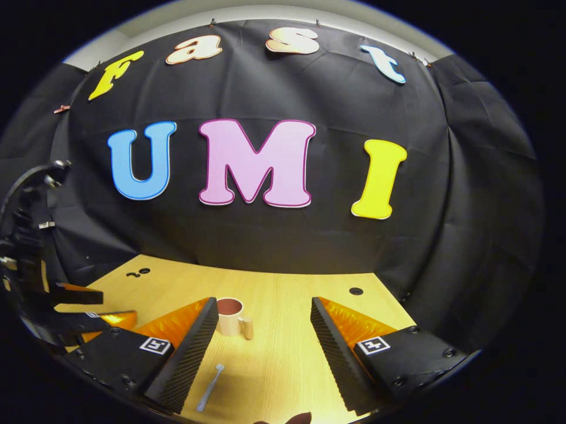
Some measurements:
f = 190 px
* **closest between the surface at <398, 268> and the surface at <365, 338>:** surface at <365, 338>
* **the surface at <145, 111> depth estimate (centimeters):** 44.6
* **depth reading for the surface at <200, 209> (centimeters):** 60.0
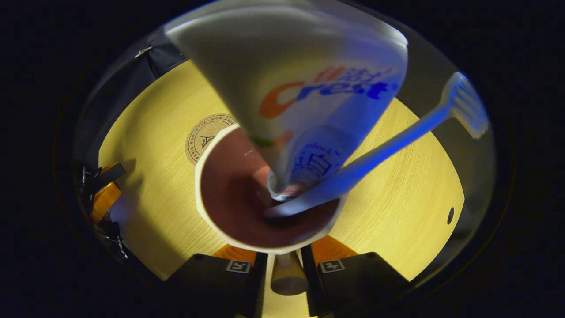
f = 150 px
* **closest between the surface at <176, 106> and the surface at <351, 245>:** surface at <351, 245>
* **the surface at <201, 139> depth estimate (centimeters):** 18.0
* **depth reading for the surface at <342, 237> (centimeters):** 13.5
